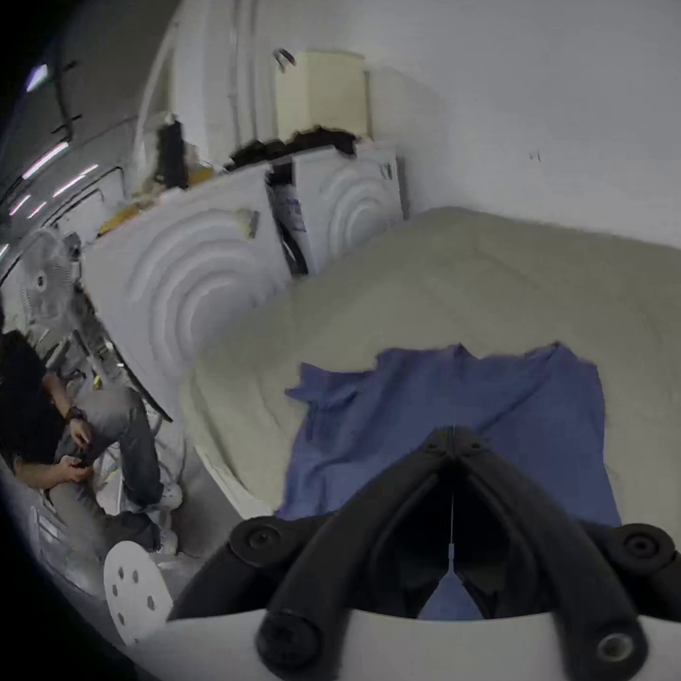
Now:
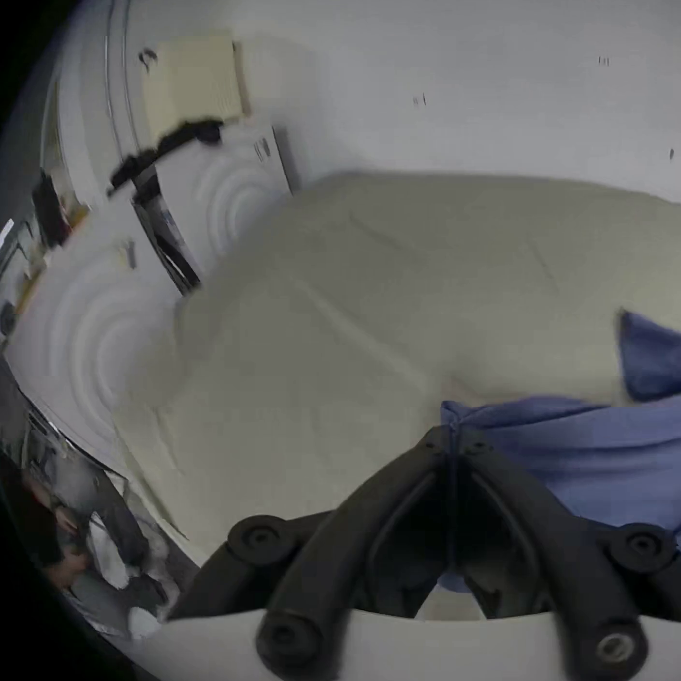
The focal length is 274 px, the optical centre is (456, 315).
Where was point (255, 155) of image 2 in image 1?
[380, 175]
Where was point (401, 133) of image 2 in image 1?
[513, 181]
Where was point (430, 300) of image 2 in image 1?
[558, 325]
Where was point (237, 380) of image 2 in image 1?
[369, 359]
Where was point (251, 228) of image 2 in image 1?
[364, 239]
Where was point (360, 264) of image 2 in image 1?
[491, 287]
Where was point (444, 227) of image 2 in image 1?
[561, 270]
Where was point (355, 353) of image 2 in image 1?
[497, 355]
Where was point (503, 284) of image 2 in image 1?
[615, 322]
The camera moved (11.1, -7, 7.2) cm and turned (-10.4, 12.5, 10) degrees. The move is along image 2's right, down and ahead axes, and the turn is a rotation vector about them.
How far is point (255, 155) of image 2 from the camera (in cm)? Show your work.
Match in image 1: (380, 175)
Lens distortion: too large to triangulate
Depth by eye ≈ 71.6 cm
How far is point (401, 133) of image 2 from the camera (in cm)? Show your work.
Match in image 1: (513, 181)
Lens distortion: too large to triangulate
Depth by eye ≈ 88.0 cm
